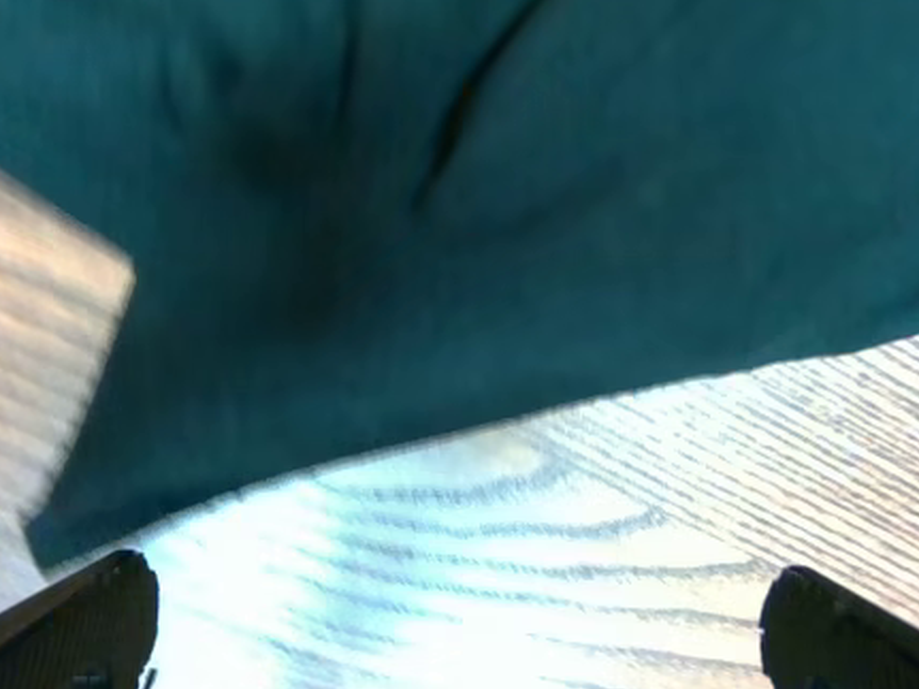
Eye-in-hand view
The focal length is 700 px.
How much approach distance remains between the fingertips and the black fabric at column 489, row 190?
A) 1 inch
B) 2 inches
C) 6 inches
D) 4 inches
D)
